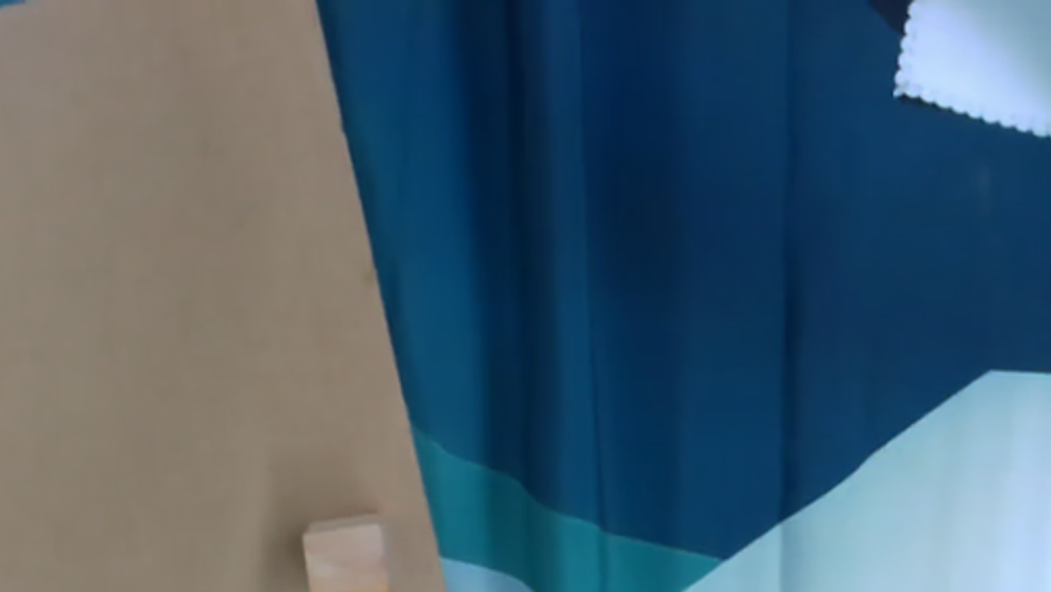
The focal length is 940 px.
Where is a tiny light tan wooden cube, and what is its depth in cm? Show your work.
Position in the image: (341, 541)
Endpoints: (308, 569), (385, 559)
Apparent size = sqrt((385 - 308)^2 + (569 - 559)^2) = 78 px
Physical size: about 3.0 cm
Distance = focal length * physical size / apparent size = 940 * 3.0 / 78 = 36.2 cm
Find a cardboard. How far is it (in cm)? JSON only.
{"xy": [65, 239], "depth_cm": 39.7}
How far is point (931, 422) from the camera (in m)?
0.41
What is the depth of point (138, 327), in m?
0.40
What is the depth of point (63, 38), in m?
0.40
